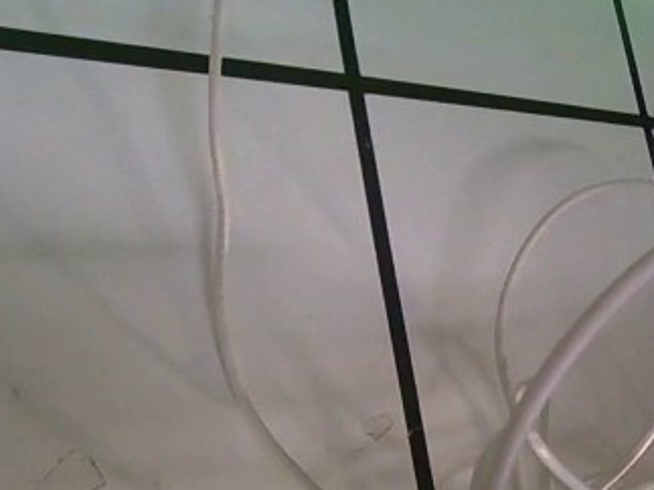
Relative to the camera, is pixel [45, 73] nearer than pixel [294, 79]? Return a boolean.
true

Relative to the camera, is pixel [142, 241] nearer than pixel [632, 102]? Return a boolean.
true

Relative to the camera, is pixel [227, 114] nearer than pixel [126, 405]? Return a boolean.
false

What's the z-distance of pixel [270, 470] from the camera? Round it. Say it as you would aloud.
fourteen centimetres

